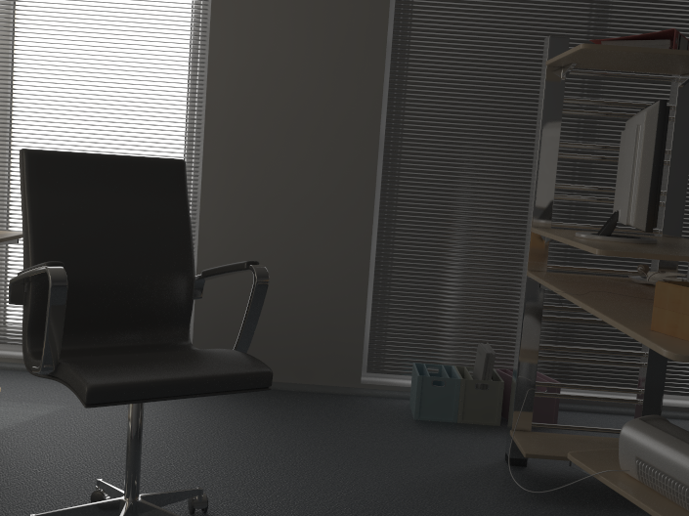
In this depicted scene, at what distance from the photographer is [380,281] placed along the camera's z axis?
4093 mm

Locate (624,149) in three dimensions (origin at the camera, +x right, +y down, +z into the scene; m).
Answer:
(0.88, -0.34, 2.75)

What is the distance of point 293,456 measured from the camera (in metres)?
3.14

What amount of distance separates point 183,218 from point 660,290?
135 centimetres

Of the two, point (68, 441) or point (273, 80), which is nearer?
point (68, 441)

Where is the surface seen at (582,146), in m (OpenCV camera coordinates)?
(0.86, -0.40, 3.13)

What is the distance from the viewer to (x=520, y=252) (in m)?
4.07

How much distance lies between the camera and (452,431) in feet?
11.8

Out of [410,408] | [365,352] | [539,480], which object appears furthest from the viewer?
[365,352]

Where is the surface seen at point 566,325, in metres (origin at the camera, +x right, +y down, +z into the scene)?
(1.05, 0.32, 4.12)

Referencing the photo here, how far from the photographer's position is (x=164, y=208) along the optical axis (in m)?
2.56

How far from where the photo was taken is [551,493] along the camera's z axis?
9.79 feet

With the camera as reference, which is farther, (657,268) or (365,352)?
(365,352)

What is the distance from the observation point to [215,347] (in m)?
4.04

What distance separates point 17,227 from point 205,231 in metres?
0.90

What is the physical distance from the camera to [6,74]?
13.0 ft

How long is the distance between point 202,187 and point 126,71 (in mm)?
689

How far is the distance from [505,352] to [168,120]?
1.94 m

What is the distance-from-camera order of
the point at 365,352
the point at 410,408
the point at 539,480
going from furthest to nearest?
the point at 365,352, the point at 410,408, the point at 539,480

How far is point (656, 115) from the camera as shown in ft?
8.05

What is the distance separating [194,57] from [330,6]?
664 mm

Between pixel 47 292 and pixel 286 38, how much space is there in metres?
1.98

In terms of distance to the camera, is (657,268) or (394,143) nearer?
(657,268)
